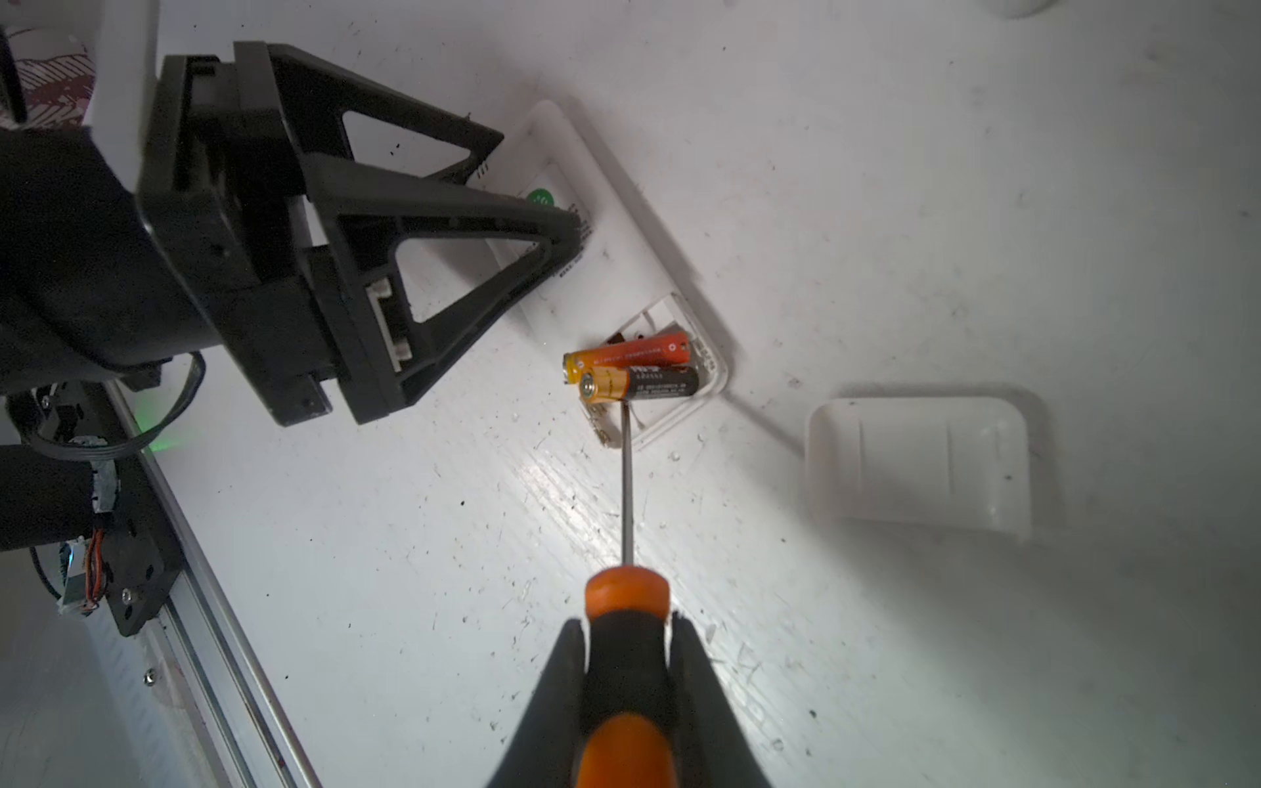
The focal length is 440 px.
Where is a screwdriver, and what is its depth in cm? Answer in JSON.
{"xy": [628, 712], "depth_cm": 6.7}
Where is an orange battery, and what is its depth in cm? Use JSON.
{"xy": [667, 349], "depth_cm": 15.0}
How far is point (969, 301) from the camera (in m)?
0.130
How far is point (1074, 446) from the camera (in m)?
0.120
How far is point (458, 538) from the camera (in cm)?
20.0
